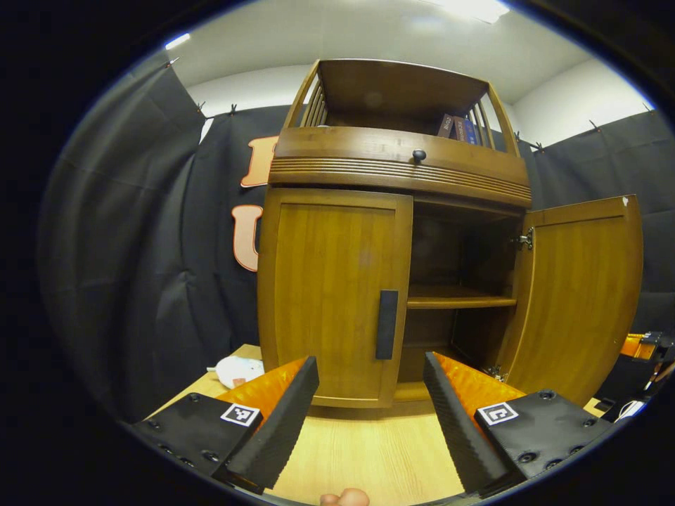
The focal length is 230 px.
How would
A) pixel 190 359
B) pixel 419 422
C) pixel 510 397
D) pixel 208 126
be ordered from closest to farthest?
pixel 510 397
pixel 419 422
pixel 190 359
pixel 208 126

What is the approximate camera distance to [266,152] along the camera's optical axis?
92.1 cm

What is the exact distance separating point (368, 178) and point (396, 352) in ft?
1.242

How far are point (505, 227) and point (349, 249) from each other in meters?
0.392

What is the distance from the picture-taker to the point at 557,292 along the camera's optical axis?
242 mm

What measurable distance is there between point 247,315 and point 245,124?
43.56 inches

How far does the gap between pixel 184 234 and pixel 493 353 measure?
1.231m

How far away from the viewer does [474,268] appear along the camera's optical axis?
0.595m

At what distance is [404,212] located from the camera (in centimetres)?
38.5

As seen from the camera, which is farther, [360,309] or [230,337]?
[230,337]

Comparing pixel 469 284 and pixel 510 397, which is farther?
pixel 469 284

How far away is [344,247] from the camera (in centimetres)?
39.4

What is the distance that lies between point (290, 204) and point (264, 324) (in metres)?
0.263

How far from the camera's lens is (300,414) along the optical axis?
9.3 centimetres

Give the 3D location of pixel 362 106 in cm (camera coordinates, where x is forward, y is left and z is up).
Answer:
(70.7, -7.5, 65.7)

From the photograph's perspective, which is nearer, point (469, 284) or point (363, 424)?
point (363, 424)

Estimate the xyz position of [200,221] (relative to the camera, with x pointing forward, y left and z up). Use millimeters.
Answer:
(901, 646, 165)

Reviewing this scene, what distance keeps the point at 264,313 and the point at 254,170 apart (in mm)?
799

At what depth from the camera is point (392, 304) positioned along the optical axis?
376mm

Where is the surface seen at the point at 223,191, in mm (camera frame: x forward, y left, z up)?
(933, 544, 326)

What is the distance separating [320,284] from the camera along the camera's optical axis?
39.8cm

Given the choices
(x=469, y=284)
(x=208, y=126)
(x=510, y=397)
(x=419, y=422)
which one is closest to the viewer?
(x=510, y=397)

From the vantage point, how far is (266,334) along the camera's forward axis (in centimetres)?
40.2
